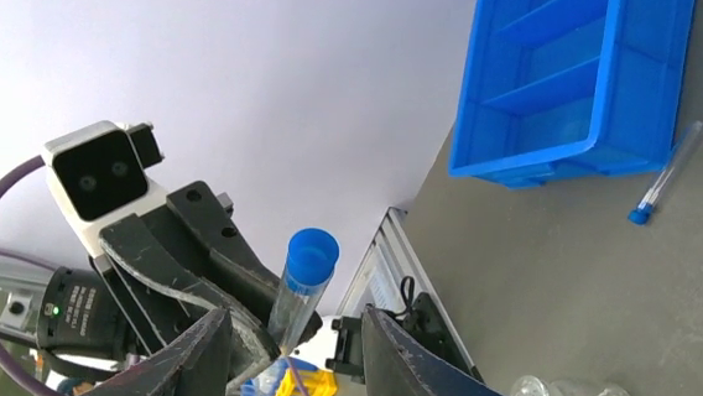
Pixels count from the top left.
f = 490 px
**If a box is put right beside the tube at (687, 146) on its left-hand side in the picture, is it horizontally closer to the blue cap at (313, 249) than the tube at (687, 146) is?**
Yes

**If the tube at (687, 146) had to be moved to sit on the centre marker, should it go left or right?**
Left

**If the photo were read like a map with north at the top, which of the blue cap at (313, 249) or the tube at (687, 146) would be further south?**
The blue cap

